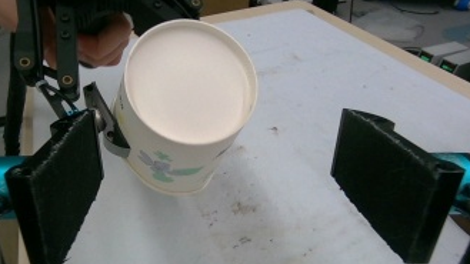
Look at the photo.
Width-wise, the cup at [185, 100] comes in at 6 centimetres.
